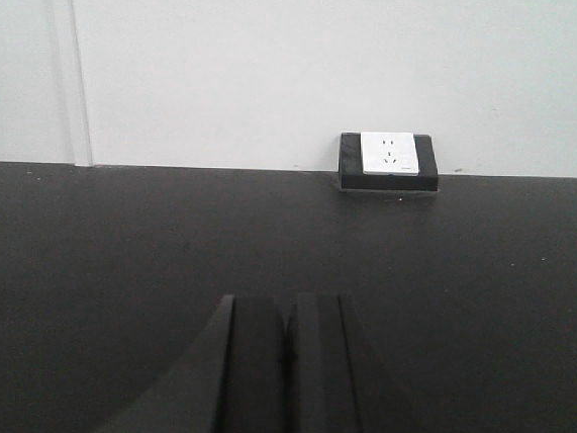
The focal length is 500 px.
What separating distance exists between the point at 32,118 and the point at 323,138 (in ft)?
1.543

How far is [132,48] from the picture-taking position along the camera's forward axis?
75.3 centimetres

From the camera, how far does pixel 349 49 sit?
748 mm

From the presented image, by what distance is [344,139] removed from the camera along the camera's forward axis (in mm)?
784

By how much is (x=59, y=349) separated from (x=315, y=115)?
20.65 inches

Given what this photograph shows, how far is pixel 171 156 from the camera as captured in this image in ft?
2.690

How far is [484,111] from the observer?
0.784 meters

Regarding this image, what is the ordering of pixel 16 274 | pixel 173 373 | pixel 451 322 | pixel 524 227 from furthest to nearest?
pixel 524 227 → pixel 16 274 → pixel 451 322 → pixel 173 373

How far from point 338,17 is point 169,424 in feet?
2.424

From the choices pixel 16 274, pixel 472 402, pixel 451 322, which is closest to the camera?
pixel 472 402

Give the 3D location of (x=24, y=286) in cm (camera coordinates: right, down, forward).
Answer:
(-24.9, 6.6, 47.7)

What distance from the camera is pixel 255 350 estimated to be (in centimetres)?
9.7

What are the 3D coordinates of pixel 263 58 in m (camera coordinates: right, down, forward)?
(-0.038, -0.242, 0.756)

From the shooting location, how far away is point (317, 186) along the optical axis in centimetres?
75.4

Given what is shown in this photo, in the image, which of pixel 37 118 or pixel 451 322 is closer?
pixel 451 322

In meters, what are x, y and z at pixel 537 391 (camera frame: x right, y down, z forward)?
(0.177, 0.124, 0.363)

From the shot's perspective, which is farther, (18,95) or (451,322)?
(18,95)

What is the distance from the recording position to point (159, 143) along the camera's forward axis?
81.1 cm

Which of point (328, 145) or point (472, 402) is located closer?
point (472, 402)

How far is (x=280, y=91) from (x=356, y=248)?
1.064ft

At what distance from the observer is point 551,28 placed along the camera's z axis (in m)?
0.733

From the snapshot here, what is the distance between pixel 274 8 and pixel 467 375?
57.1 cm
